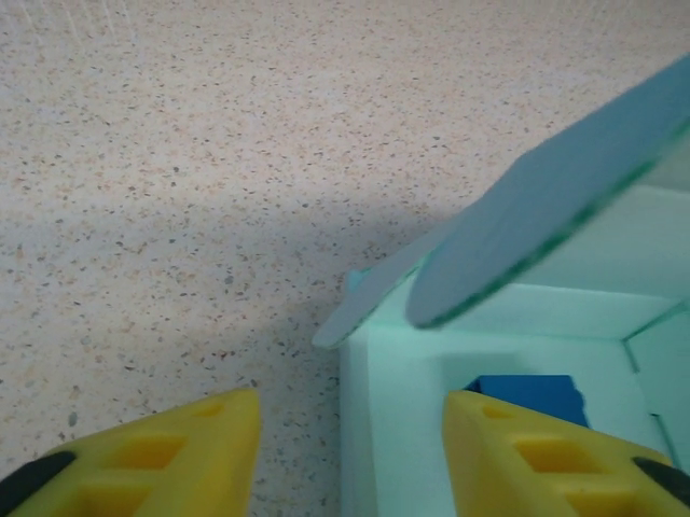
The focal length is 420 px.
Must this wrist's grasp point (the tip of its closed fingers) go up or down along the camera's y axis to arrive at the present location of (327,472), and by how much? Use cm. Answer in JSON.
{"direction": "down", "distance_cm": 5.0}

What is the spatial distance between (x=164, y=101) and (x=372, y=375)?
0.745 feet

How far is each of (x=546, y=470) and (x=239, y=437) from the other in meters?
0.056

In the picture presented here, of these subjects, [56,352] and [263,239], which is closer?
[56,352]

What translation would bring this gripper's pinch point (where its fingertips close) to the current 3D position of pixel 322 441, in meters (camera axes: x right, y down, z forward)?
(-0.010, 0.041, 0.078)

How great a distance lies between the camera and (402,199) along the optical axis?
0.252m

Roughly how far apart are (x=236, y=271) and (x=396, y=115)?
165mm

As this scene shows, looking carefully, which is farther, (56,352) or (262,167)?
(262,167)

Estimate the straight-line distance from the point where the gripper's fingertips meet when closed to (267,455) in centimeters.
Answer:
9.1

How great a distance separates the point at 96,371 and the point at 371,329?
0.393 feet

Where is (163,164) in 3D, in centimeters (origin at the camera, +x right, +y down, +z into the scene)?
(-10.8, -5.6, 24.7)

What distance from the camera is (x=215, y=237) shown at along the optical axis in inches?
8.75

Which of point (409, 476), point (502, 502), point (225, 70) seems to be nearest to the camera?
point (502, 502)

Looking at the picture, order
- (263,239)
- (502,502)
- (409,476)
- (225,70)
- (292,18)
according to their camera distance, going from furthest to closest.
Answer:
(292,18) → (225,70) → (263,239) → (409,476) → (502,502)

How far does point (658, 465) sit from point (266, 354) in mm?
153

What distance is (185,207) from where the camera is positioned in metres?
0.231

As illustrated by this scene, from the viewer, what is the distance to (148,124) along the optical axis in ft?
0.872

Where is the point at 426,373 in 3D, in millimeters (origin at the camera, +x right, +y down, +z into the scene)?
(36, 51, 186)

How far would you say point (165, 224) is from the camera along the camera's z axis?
22.3 centimetres

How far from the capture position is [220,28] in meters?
0.338

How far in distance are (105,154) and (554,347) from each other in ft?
0.882

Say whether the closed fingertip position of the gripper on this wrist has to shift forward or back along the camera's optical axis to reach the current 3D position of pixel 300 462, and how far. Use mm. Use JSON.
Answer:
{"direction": "forward", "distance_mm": 73}

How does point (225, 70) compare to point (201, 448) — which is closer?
point (201, 448)

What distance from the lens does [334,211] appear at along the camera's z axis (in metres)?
0.241

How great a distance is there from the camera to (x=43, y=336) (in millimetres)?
183

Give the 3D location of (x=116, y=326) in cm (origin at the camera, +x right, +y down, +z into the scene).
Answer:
(-10.3, 3.1, 18.9)

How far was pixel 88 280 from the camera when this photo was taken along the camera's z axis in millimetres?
200
